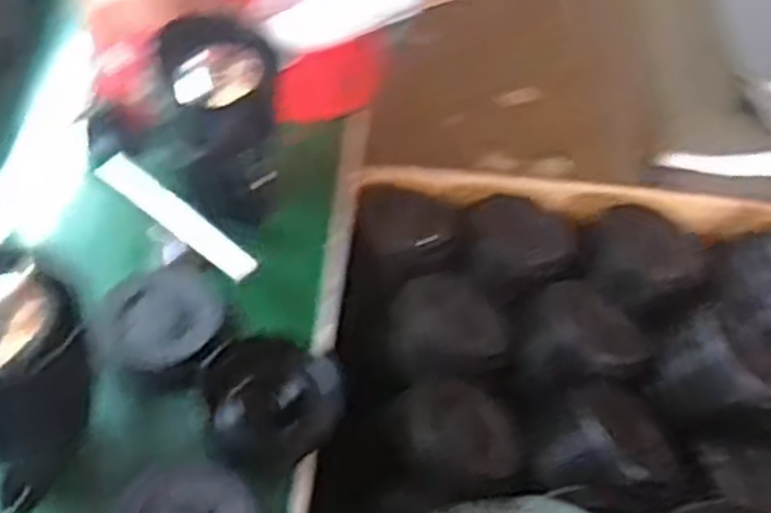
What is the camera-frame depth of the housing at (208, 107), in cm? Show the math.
Edges: (219, 13), (219, 223)
Real size across the view ≈ 20.2 cm
Size in the image = 223 - 13 = 210 px
Focal length ≈ 910 px
Distance from the camera = focal length × real size / size in the image = 910 × 20.2 / 210 = 87.5 cm
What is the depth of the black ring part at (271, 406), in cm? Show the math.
Edges: (200, 396), (344, 396)
Real size across the view ≈ 12.3 cm
Size in the image = 344 - 200 = 144 px
Distance from the camera = focal length × real size / size in the image = 910 × 12.3 / 144 = 77.7 cm
